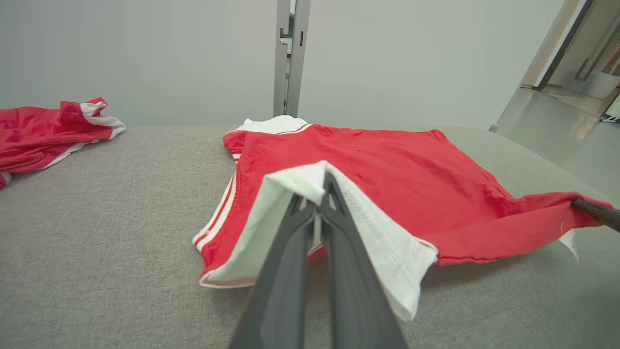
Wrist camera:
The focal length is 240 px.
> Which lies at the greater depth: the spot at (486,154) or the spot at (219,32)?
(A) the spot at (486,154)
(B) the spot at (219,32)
(B) the spot at (219,32)
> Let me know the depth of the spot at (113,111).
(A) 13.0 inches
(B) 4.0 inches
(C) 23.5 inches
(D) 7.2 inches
(C) 23.5 inches
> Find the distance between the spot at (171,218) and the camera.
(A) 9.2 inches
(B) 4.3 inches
(A) 9.2 inches
